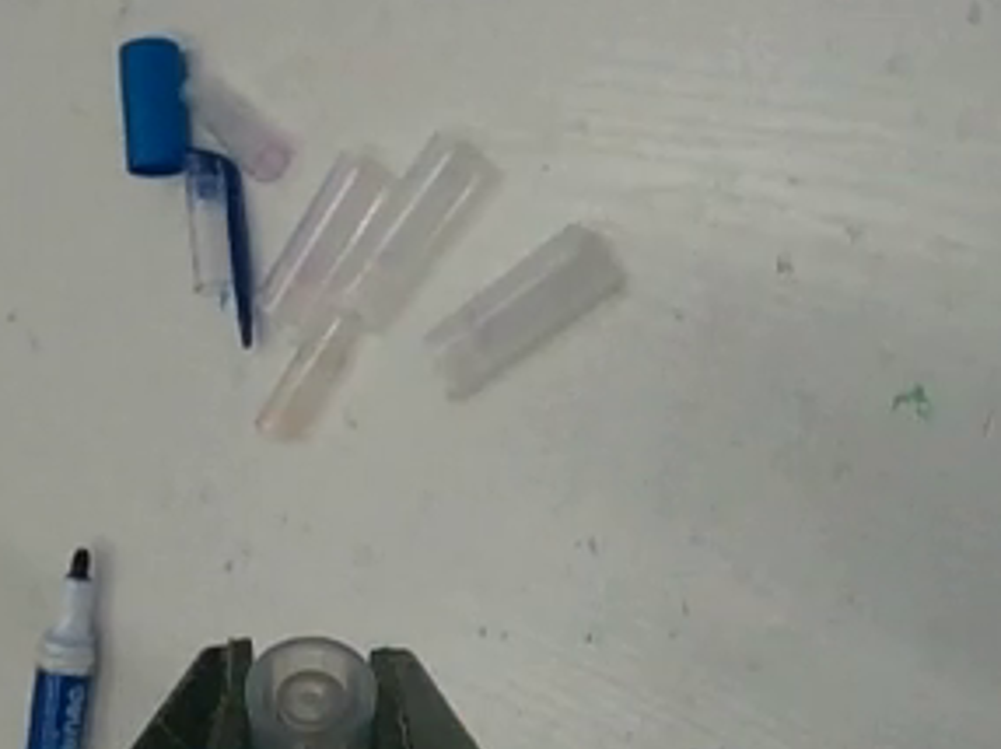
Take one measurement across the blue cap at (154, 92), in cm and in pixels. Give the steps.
Real size ≈ 3.3 cm
Opposite edges: (150, 36), (161, 176)
Size in the image = sqrt((161 - 150)^2 + (176 - 36)^2) = 140 px
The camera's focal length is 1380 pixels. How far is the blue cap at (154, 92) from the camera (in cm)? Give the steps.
Depth = focal length * real size / size in the image = 1380 * 3.3 / 140 = 32.5 cm
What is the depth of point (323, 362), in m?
0.310
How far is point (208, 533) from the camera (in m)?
0.331
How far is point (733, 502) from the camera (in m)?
0.252
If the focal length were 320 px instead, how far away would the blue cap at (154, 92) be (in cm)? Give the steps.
Depth = focal length * real size / size in the image = 320 * 3.3 / 140 = 7.5 cm
